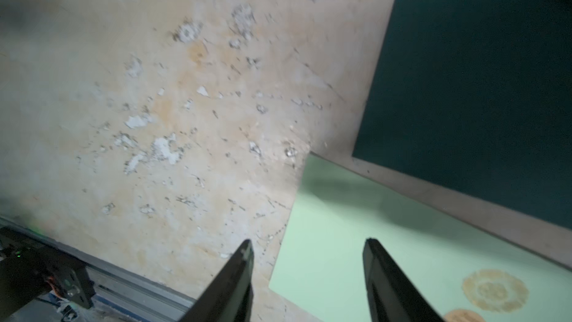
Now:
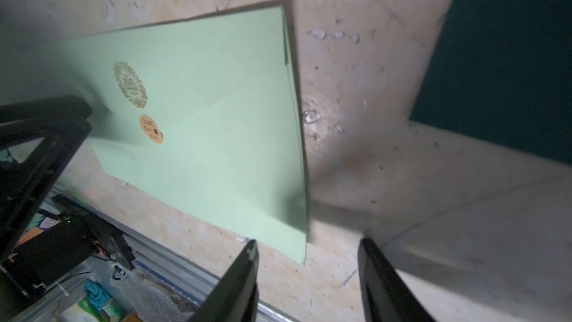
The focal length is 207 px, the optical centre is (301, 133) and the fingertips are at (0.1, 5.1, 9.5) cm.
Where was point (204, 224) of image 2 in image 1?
[190, 243]
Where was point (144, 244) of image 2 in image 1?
[113, 275]
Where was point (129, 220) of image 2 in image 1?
[100, 249]
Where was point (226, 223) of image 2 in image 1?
[214, 239]
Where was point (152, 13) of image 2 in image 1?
[175, 73]
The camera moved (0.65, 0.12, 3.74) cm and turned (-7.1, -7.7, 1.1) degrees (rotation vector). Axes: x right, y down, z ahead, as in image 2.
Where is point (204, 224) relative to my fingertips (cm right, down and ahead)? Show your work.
In image 1: (190, 243)
Lens distortion: small
Without the rotation = (190, 243) rotated by (7.1, 7.7, -1.1) degrees = (230, 208)
Parallax in x = 230 − 204 = 26 px
Pixels from centre = 230 − 301 = -71 px
Depth = (focal length × move right − pixels from centre × move ahead) / parallax = (207 × 0.65 − (-71) × 3.74) / 26 = (134.55 − (-265.54)) / 26 = 400.09 / 26 = 15.4 cm
Right of the camera ≈ -7.2 cm
Down from the camera ≈ 6.3 cm
Offset = (right, down, depth) − fingertips = (-7.2, 6.3, 15.4) − (0.1, 5.1, 9.5) = (-7.3, 1.2, 5.9) cm
Between the fingers? no
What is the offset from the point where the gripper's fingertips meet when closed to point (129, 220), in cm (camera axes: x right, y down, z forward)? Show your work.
In image 1: (100, 249)
Lens distortion: small
Without the rotation = (100, 249) rotated by (7.1, 7.7, -1.1) degrees = (158, 210)
Parallax in x = 158 − 129 = 29 px
Pixels from centre = 158 − 301 = -143 px
Depth = (focal length × move right − pixels from centre × move ahead) / parallax = (207 × 0.65 − (-143) × 3.74) / 29 = (134.55 − (-534.82)) / 29 = 669.37 / 29 = 23.1 cm
Right of the camera ≈ -19.2 cm
Down from the camera ≈ 9.0 cm
Offset = (right, down, depth) − fingertips = (-19.2, 9.0, 23.1) − (0.1, 5.1, 9.5) = (-19.3, 3.9, 13.6) cm
Between the fingers? no
